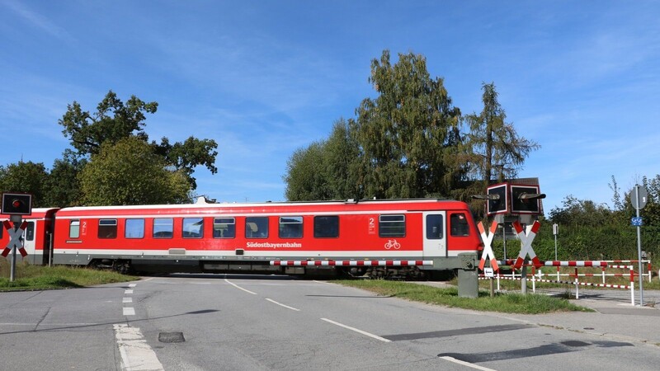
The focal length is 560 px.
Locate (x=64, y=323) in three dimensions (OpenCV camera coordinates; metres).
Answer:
(-4.74, 2.47, 10.03)

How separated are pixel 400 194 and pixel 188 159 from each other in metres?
28.8

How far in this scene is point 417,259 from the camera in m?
22.8

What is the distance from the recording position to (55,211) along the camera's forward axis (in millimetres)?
28328

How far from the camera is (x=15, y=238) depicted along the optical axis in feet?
60.5

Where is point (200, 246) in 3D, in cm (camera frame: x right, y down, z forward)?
(-576, 274, 2506)

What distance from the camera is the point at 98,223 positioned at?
2670 cm

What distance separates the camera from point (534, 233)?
45.2ft

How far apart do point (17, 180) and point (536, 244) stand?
54004 mm

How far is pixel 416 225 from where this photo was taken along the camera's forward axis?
75.2 feet

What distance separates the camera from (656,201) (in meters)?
39.2

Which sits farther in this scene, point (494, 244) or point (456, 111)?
point (456, 111)

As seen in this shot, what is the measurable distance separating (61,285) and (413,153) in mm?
29147

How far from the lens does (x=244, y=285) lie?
20422 mm

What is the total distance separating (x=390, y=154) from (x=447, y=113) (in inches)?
225

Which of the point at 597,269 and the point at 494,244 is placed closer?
the point at 597,269

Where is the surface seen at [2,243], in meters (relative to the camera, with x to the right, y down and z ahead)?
(-17.27, 3.06, 29.58)

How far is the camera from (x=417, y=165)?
44.2 m

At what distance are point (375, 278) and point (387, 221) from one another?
2534mm

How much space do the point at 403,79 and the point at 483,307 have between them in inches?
1364

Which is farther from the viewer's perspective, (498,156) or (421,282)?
(498,156)

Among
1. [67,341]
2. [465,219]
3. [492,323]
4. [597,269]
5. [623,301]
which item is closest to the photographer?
[67,341]

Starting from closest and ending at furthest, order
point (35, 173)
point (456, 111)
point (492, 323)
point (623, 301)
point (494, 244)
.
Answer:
point (492, 323), point (623, 301), point (494, 244), point (456, 111), point (35, 173)
